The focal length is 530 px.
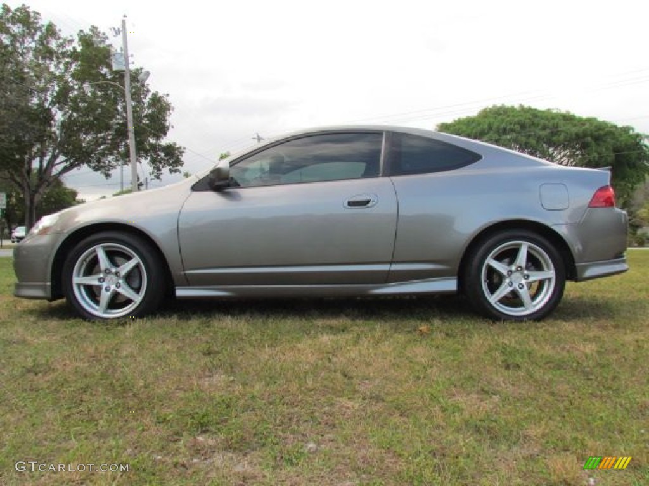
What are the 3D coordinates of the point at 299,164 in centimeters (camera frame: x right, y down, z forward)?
(-19, -59, 394)

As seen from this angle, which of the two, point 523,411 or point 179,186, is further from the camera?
point 179,186

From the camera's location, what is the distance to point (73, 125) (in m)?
22.5

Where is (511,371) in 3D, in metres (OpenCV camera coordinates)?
(0.96, 0.66, 2.71)

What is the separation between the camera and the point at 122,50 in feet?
74.2

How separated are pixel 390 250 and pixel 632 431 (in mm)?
1943

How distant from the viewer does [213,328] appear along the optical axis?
3566 millimetres

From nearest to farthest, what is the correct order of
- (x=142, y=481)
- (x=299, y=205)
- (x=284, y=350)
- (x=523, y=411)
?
(x=142, y=481), (x=523, y=411), (x=284, y=350), (x=299, y=205)

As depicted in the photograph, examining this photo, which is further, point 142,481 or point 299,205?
point 299,205

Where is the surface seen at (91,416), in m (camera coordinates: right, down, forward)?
(-0.99, 0.74, 2.24)

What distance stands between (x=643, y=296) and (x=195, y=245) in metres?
4.03

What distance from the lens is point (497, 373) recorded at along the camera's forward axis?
2.69 m

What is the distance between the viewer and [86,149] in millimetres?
23375

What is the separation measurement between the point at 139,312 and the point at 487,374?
2.46 metres

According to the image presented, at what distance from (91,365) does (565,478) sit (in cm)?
233

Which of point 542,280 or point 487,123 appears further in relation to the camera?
point 487,123

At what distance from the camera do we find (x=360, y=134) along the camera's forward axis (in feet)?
13.1

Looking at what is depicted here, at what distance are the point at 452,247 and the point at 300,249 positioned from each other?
107 centimetres

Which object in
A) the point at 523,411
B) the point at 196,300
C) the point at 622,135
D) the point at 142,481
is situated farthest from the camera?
the point at 622,135

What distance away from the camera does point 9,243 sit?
4994 centimetres

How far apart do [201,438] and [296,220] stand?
192 cm

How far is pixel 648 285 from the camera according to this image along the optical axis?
220 inches

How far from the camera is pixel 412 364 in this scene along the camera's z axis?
111 inches
